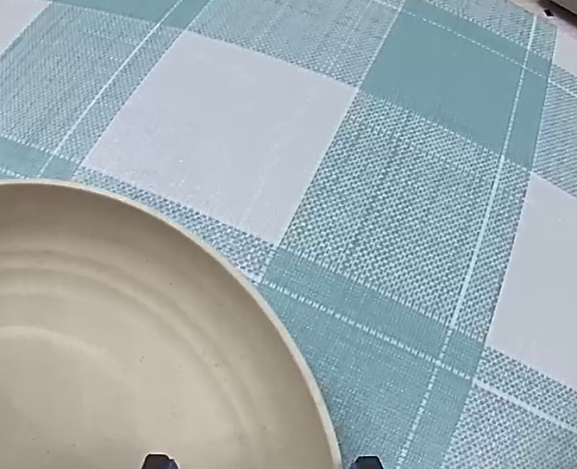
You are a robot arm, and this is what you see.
Query: Would the large cream plate seen at [63, 418] be more than 30cm from the camera in this shot? (yes/no)
Result: No
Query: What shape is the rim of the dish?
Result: Curved, like part of a circle
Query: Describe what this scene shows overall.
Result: A round dish sits on a tablecloth with a checked pattern, partly cut off by the edge of the photo. Two small dark tips, probably the gripper's, poke in at the bottom. Bits of other things are just visible in the top right corner.
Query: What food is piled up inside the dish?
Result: None; the dish looks empty.
